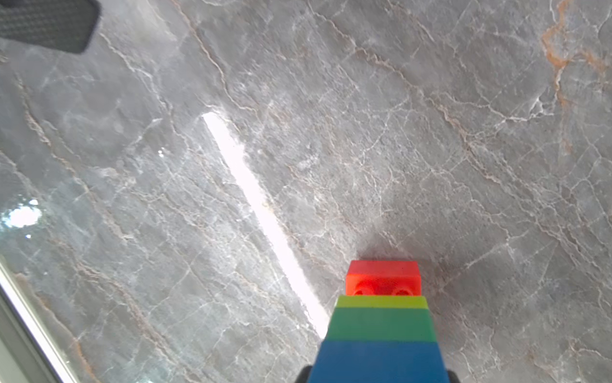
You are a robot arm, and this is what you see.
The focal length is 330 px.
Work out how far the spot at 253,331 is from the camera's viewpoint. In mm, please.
Approx. 175 millimeters
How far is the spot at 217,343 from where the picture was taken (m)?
Approx. 0.181 meters
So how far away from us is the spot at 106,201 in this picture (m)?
Approx. 0.189 meters
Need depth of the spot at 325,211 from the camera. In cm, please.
Approx. 15.9 centimeters
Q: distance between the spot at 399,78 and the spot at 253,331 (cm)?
Approx. 13.7 centimeters
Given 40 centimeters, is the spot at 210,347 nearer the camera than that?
Yes
